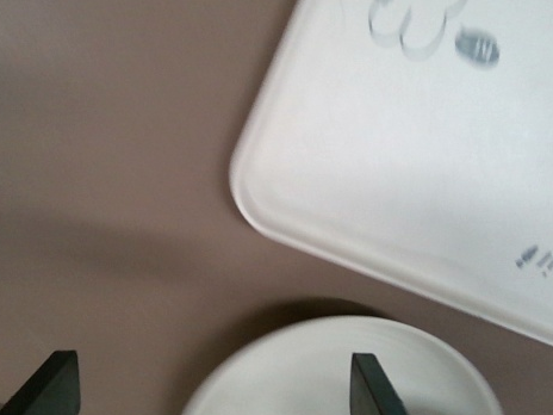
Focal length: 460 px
<question>How much distance separates the camera from the tray located at (432, 152)? Report lengths in mm.</question>
<answer>270</answer>
<question>What's the depth to the spot at (58, 304)? Report lengths in mm.</question>
<answer>256</answer>
<question>Is the plate located at (336, 392) less than 370 mm out from the lens? (yes/no)</question>
<answer>yes</answer>
<question>Could you estimate how far the spot at (318, 253) is from the camera? Report lengths in mm.</question>
<answer>268</answer>
<question>Which one is closer up, the spot at (124, 54) or the spot at (435, 402)?</question>
<answer>spot at (124, 54)</answer>
<question>If you stretched a string from the tray located at (432, 152) straight to the plate located at (336, 392), how long would it be? Report lengths in mm.</question>
<answer>157</answer>
